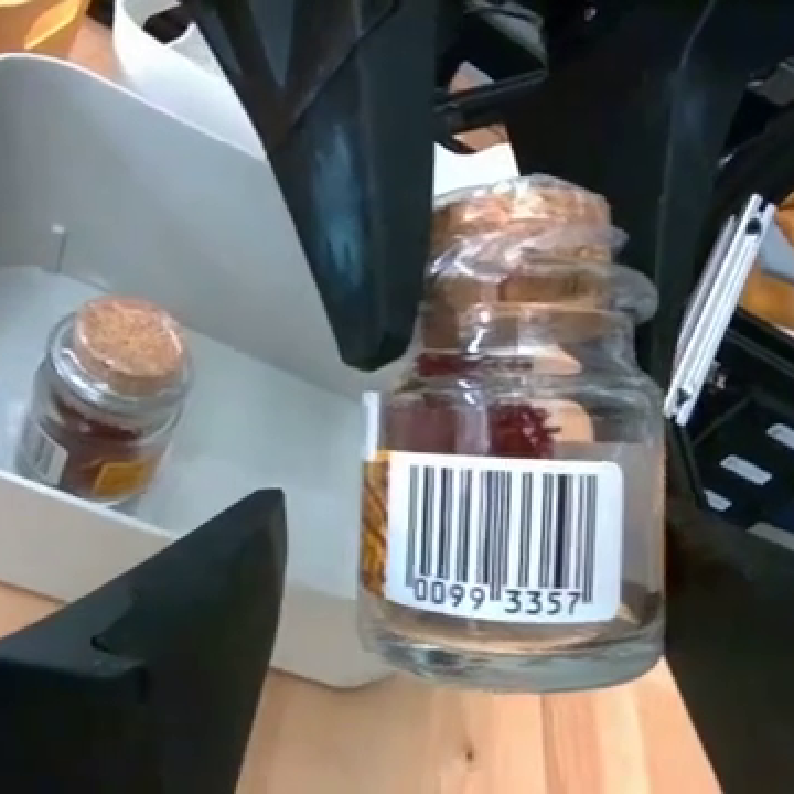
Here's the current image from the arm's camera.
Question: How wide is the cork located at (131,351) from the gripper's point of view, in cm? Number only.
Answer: 2.7

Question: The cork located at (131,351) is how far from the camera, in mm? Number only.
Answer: 182

